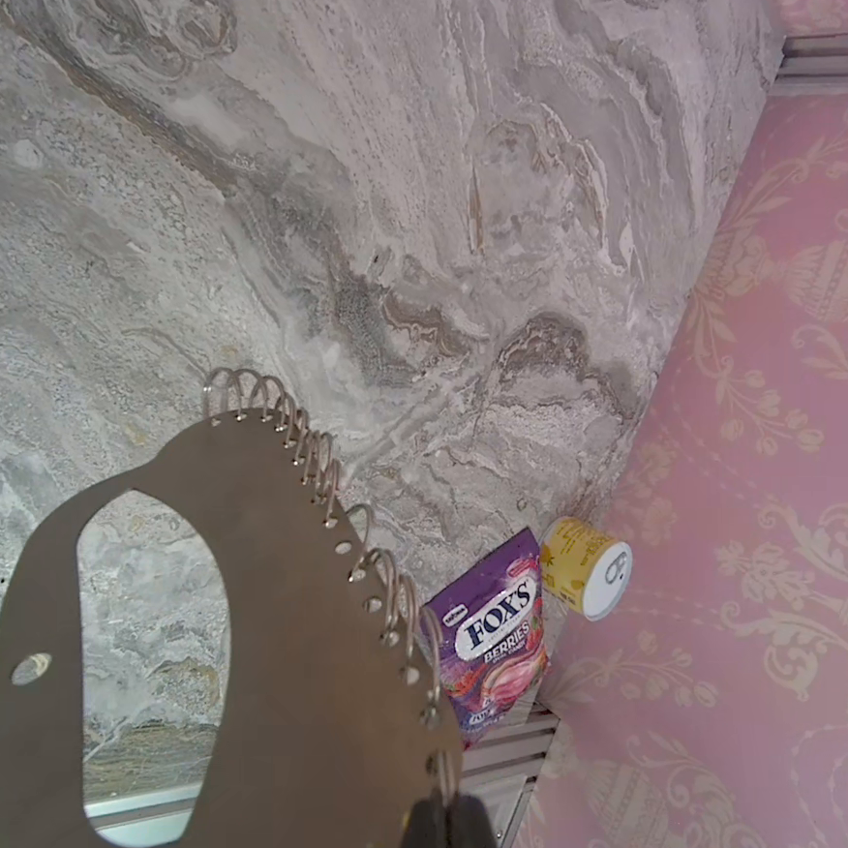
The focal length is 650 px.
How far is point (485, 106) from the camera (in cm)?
42.5
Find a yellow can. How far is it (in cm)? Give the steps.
Position in the image: (585, 556)
Edges: (542, 548), (624, 589)
Span in pixels = sqrt((624 - 542)^2 + (589 - 548)^2) = 92 px
Physical span: about 8.5 cm
Distance from the camera = focal length * physical span / span in pixels = 650 * 8.5 / 92 = 60.1 cm
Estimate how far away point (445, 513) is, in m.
0.521
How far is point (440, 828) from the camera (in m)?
0.085
